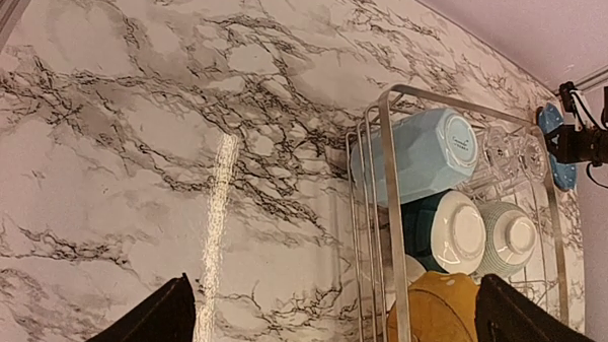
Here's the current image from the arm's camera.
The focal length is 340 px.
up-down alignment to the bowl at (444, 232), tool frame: 0.139 m down.
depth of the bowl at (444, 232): 0.309 m.
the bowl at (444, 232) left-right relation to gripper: Right.
